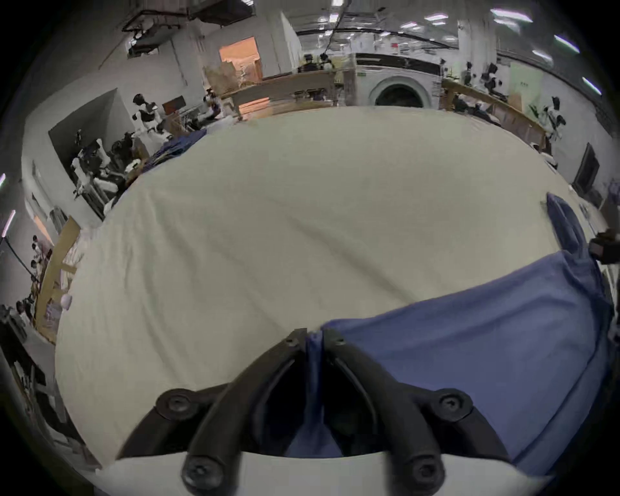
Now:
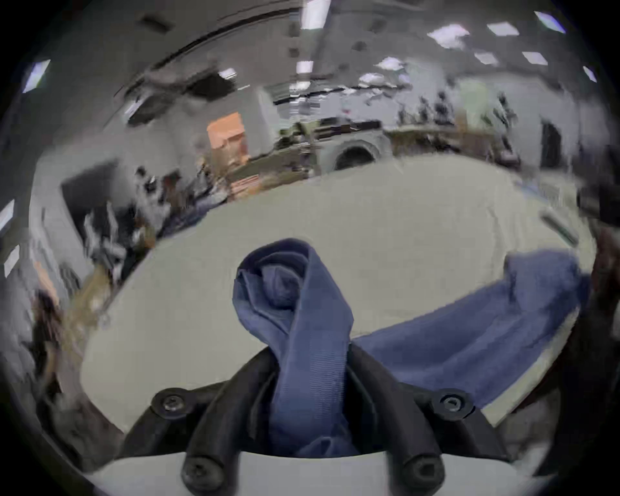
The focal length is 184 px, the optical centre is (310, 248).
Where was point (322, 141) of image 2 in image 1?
[364, 68]
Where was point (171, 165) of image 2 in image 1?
[174, 92]
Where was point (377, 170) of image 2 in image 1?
[441, 120]
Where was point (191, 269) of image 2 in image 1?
[157, 235]
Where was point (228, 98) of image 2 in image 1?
[244, 23]
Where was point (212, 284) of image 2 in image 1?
[180, 280]
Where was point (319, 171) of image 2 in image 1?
[355, 102]
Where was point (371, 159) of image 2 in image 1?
[419, 105]
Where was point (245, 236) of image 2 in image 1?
[248, 177]
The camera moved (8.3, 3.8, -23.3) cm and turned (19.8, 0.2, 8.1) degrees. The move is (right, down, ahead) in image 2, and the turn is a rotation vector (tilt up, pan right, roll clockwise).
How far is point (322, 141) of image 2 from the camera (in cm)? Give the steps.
Same point in image 1: (364, 68)
Lens distortion: too large to triangulate
Depth ≈ 123.9 cm
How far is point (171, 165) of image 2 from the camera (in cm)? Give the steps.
Same point in image 1: (174, 92)
Lens distortion: too large to triangulate
Depth ≈ 417.7 cm
